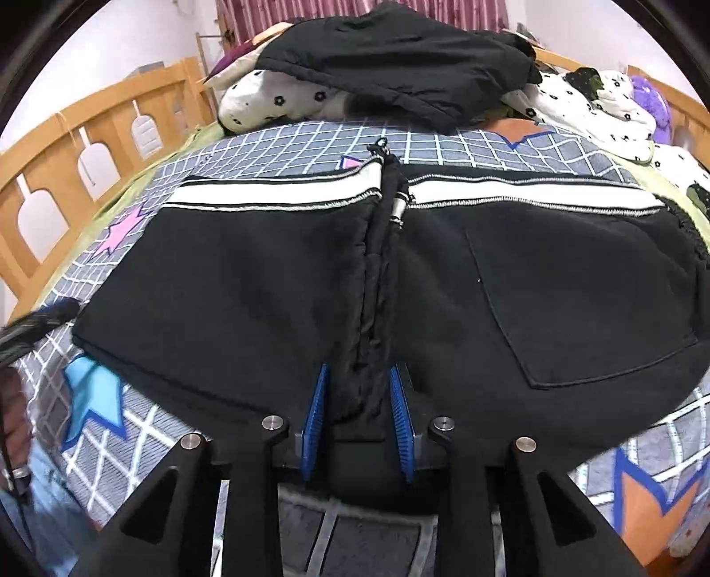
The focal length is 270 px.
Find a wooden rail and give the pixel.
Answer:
(88,133)

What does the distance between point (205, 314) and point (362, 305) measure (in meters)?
0.105

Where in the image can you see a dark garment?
[399,53]

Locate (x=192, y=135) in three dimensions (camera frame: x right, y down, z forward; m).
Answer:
(-0.672, -0.669, 0.792)

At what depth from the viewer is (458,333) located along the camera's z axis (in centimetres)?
13.5

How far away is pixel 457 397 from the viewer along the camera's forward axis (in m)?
0.113

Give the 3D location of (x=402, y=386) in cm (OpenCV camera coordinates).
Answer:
(1.7, 3.3, 10.2)

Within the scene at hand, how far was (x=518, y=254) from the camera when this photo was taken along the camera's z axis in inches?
6.31

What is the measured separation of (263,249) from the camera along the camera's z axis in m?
0.189

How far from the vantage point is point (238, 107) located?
1.625ft

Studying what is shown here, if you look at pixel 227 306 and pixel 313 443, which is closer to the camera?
pixel 313 443

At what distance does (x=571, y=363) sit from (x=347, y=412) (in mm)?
117

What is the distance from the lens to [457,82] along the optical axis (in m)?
0.311

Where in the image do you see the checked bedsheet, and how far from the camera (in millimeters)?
(443,146), 323 millimeters

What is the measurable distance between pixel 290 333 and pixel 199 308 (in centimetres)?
7.5

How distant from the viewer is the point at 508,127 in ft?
1.187

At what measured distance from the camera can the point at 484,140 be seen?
345 millimetres

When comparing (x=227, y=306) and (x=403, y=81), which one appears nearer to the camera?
(x=227, y=306)

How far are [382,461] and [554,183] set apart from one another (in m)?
0.273

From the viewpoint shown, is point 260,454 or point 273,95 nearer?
point 260,454
